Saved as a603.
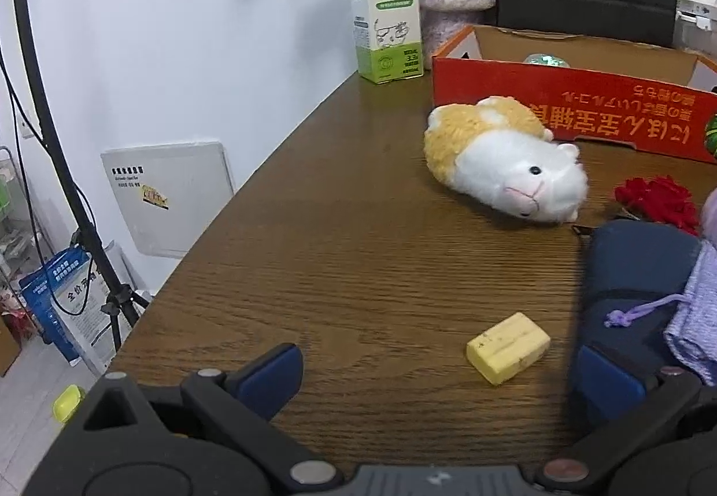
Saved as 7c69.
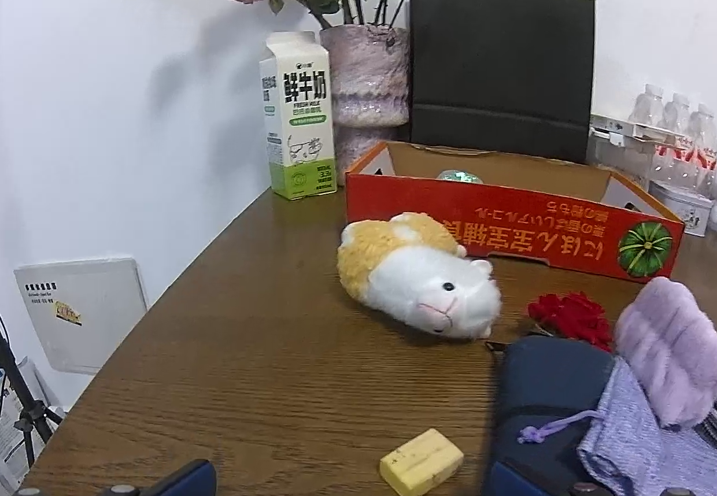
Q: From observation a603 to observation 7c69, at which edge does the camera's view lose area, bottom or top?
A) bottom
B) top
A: A
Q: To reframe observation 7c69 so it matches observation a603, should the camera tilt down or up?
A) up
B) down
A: B
